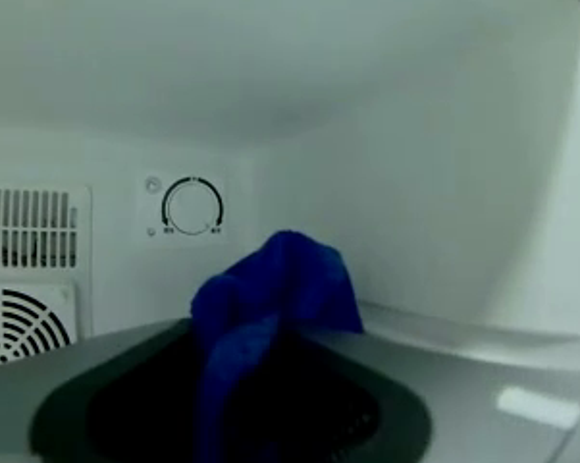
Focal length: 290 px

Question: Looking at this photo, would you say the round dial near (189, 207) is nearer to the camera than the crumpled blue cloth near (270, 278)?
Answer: no

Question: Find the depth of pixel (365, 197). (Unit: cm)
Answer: 14.9 cm

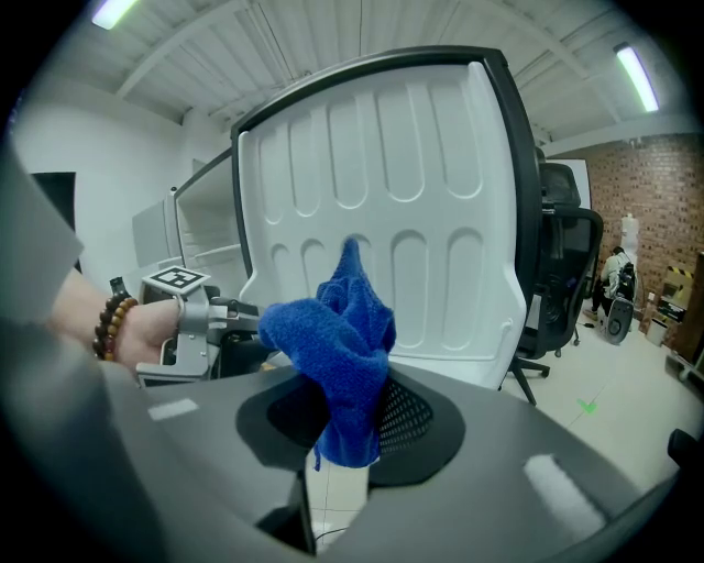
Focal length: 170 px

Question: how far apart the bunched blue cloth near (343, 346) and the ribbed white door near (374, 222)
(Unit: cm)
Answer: 14.3 cm

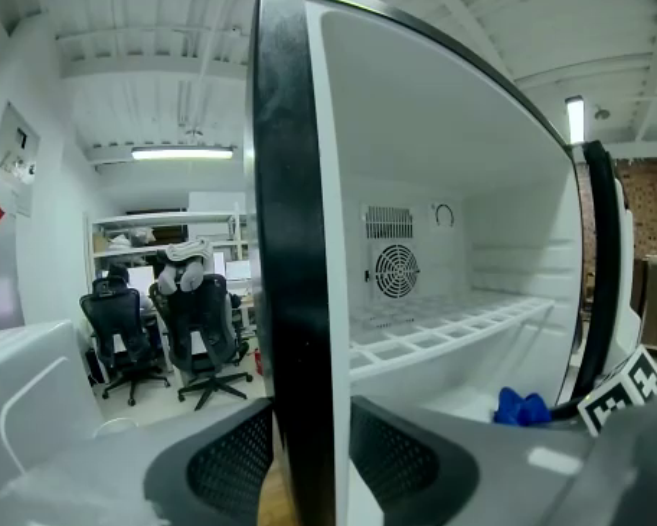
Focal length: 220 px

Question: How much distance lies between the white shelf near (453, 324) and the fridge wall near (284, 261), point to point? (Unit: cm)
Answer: 18.7 cm

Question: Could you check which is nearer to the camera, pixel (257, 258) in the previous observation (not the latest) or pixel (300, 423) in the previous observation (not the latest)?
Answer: pixel (300, 423) in the previous observation (not the latest)

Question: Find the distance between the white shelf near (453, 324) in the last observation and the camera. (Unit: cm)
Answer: 19.0 cm

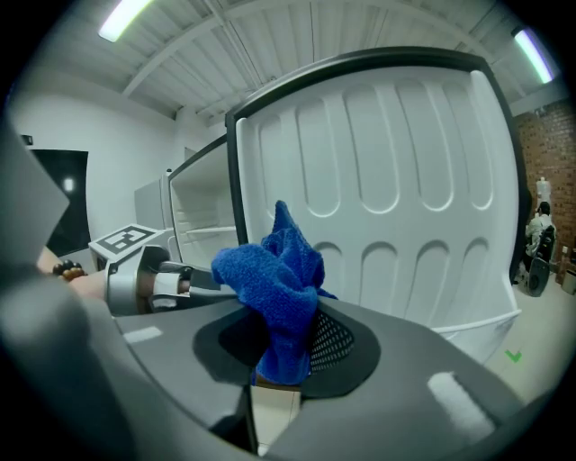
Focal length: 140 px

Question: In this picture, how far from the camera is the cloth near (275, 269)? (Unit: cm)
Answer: 7.9 cm

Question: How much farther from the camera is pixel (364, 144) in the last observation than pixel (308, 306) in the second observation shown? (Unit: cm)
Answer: 3.7 cm

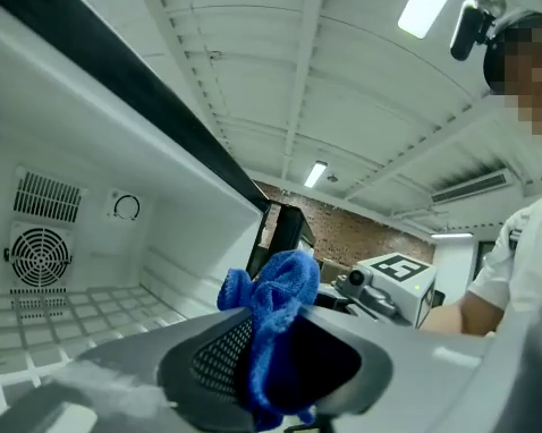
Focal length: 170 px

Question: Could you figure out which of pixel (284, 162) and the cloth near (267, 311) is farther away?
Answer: pixel (284, 162)

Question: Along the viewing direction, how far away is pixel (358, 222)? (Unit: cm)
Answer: 403.1 cm

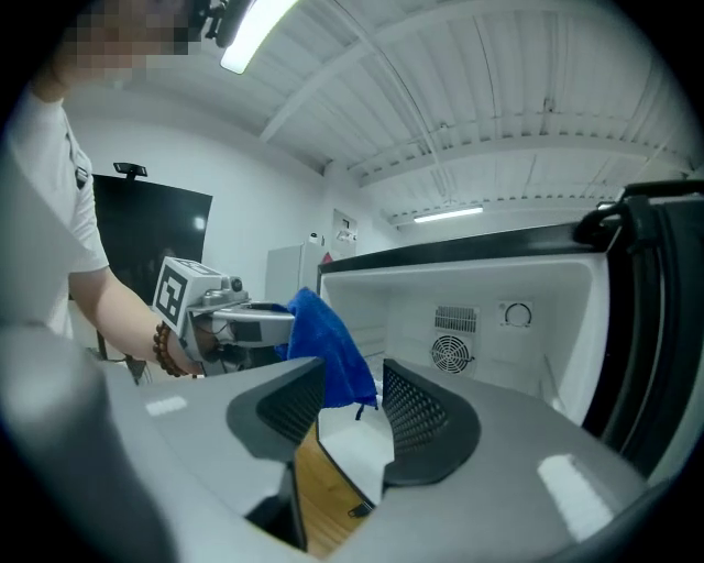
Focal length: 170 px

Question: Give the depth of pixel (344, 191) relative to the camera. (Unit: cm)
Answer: 214.8 cm

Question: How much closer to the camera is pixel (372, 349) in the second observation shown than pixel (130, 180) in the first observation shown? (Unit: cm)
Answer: 7.7 cm

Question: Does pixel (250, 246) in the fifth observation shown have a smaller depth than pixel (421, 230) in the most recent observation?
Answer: yes

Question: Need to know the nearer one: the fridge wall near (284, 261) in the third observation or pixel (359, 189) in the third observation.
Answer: the fridge wall near (284, 261) in the third observation

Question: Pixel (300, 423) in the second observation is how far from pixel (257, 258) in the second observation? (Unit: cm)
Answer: 23.1 cm

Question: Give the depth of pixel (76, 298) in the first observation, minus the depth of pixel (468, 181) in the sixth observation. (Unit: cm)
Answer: -190.4 cm

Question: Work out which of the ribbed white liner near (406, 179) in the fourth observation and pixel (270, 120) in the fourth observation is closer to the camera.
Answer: the ribbed white liner near (406, 179) in the fourth observation

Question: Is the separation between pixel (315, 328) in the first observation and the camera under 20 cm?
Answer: yes

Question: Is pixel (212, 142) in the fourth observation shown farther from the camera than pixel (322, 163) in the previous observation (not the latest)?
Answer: no

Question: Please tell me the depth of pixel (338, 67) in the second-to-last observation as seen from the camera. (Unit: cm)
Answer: 130.5 cm

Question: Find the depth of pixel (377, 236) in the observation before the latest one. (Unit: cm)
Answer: 393.6 cm

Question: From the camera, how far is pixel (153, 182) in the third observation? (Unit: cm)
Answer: 278.8 cm

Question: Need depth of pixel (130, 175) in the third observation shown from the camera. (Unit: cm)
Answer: 248.0 cm

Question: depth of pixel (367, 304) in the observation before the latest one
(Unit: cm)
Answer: 15.2 cm

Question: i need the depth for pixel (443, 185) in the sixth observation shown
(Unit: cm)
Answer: 228.5 cm

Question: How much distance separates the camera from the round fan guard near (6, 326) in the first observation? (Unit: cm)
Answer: 11.8 cm

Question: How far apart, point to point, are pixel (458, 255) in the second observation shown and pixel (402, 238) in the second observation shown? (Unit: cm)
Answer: 6.4 cm

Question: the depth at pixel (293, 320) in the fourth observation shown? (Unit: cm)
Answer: 7.4 cm

